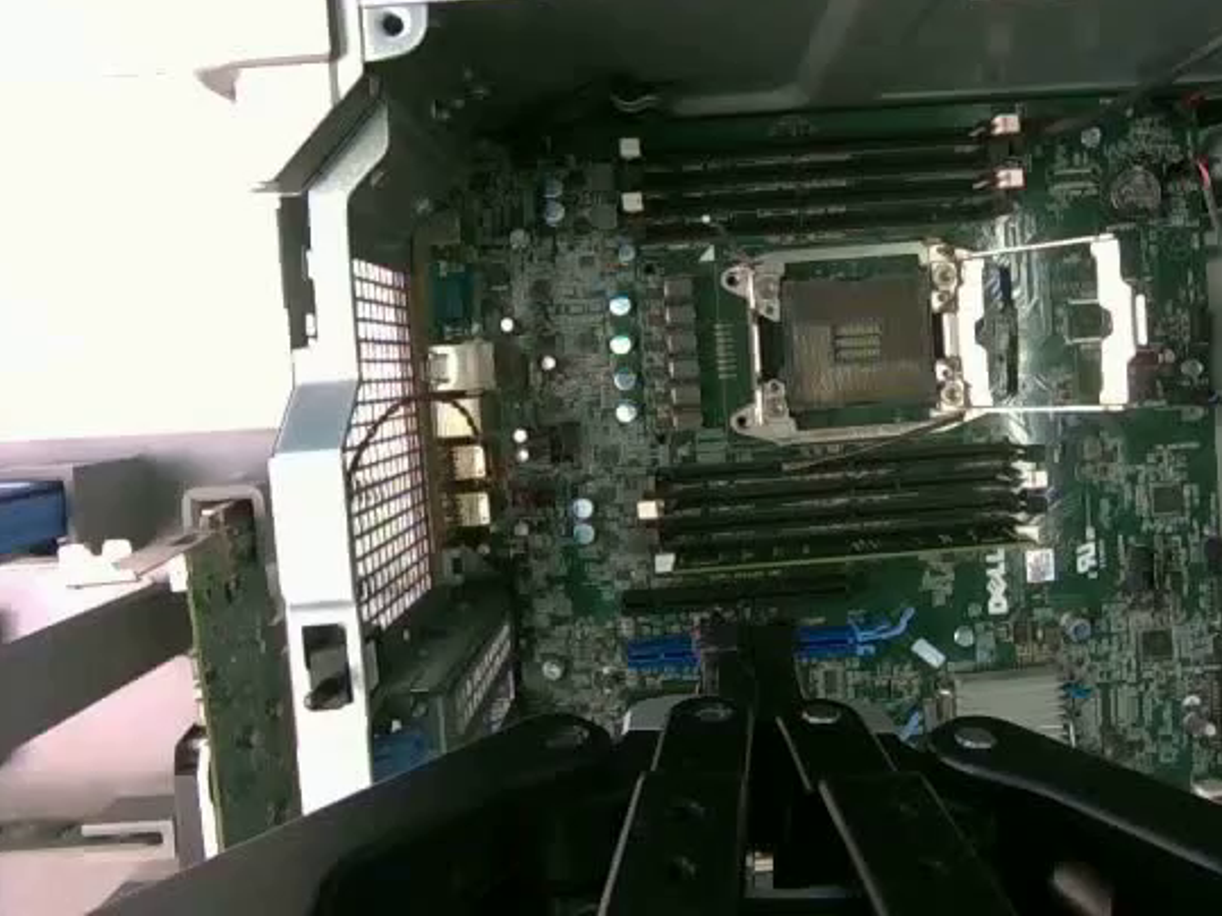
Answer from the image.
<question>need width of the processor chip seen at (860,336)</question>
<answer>57mm.</answer>
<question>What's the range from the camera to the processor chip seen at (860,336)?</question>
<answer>352mm.</answer>
